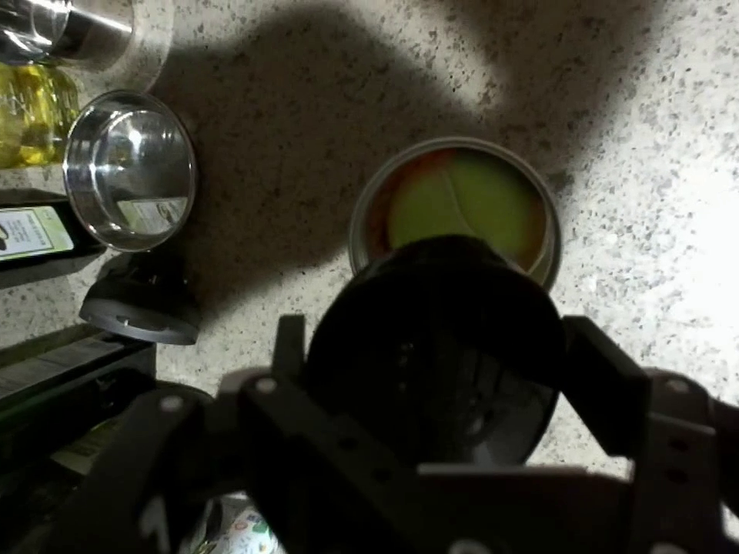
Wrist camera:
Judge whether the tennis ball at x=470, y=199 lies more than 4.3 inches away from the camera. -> Yes.
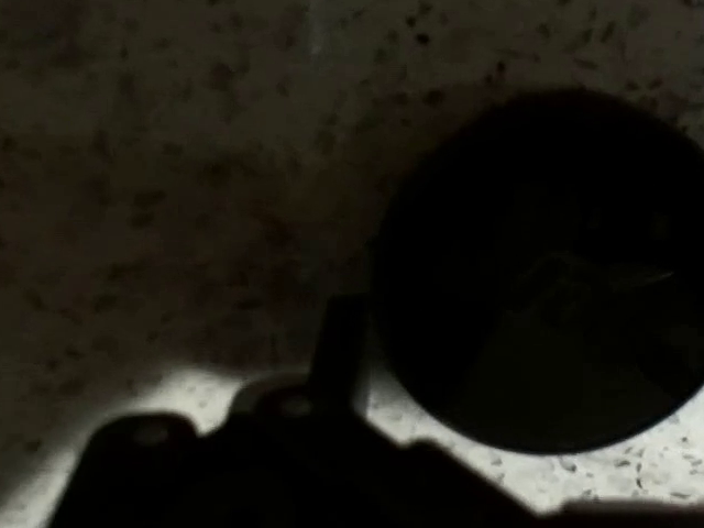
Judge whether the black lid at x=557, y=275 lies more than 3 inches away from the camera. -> Yes.
